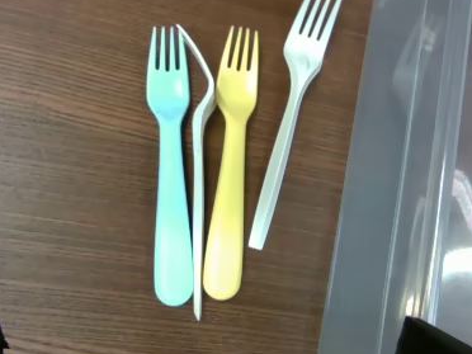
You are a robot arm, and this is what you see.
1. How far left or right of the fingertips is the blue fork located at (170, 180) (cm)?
1.7 centimetres left.
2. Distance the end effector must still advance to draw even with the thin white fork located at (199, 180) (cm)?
14.8 centimetres.
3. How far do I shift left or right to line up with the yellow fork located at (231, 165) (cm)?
1.8 centimetres right.
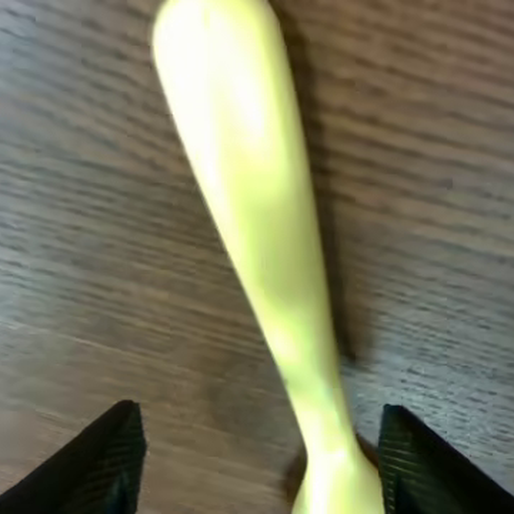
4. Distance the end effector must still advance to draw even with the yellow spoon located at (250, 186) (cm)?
1.2 centimetres.
